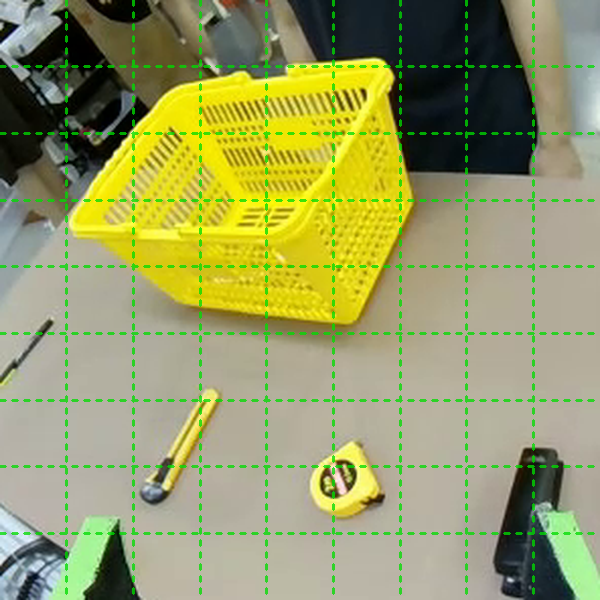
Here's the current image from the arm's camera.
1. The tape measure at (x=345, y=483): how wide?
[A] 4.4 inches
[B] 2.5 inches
[B]
